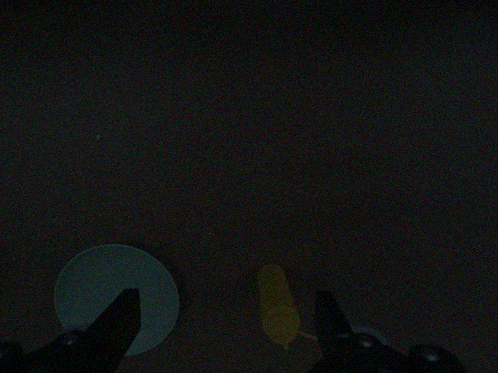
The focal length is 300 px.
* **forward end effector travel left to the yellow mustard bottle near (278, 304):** 21.2 cm.
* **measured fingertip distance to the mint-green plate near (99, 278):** 42.0 cm.
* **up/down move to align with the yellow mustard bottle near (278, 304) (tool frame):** 11.7 cm down.
